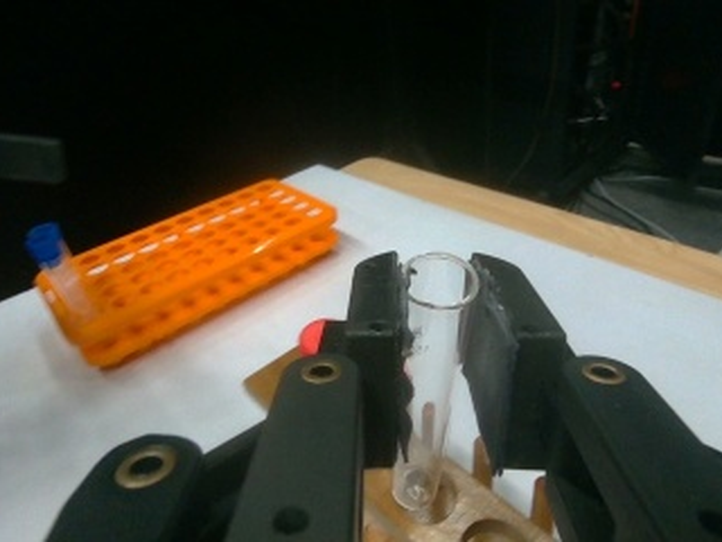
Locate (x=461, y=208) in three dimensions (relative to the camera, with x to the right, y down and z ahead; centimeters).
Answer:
(11.9, -7.3, 57.2)

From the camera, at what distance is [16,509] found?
0.976 feet

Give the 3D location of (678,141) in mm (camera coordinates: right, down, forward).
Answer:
(1053, -431, 1567)

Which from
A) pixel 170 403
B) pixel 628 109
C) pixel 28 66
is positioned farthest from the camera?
pixel 628 109

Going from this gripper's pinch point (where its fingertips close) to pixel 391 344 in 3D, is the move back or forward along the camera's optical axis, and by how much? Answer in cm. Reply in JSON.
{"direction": "back", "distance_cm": 3.5}

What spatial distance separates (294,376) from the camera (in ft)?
0.230

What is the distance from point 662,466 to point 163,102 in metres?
1.154

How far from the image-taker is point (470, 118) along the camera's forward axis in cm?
156.4

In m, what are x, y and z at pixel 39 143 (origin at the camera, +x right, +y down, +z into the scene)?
(-0.187, -0.075, 0.294)

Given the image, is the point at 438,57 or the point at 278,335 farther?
the point at 438,57

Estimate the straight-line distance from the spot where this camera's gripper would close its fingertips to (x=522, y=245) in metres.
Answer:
0.376

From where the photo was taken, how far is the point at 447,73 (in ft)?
5.007

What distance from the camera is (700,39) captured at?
139.1 centimetres

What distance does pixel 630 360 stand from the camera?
0.326 m

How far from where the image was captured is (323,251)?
472 mm

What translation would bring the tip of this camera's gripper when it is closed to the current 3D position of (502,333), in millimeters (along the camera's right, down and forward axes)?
(8, 4, -34)

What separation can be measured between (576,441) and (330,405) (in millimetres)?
33

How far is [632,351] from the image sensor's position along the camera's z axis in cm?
33.2

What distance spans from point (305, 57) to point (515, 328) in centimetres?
143.1

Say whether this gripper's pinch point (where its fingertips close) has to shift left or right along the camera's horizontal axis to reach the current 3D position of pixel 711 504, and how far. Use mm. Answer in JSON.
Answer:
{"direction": "right", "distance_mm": 20}

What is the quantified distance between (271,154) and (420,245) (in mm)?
947

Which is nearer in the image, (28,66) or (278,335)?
(278,335)

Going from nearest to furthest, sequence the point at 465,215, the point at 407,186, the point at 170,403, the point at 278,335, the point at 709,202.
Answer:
1. the point at 170,403
2. the point at 278,335
3. the point at 465,215
4. the point at 407,186
5. the point at 709,202

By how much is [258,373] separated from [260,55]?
1169 millimetres

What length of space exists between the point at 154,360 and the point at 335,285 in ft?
0.522

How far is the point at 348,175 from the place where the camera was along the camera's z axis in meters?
0.649

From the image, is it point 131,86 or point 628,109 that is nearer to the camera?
point 131,86
